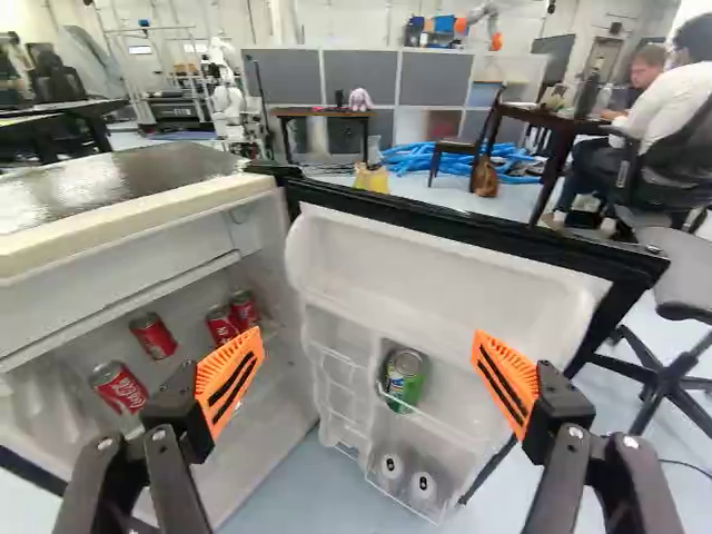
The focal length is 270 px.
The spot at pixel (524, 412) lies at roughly 12.2 centimetres from the camera.
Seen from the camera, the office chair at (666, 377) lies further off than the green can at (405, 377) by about 40.7 centimetres.
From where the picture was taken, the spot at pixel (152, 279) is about 41.2 centimetres away.
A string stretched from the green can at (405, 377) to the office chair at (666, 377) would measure 102.5 centimetres.
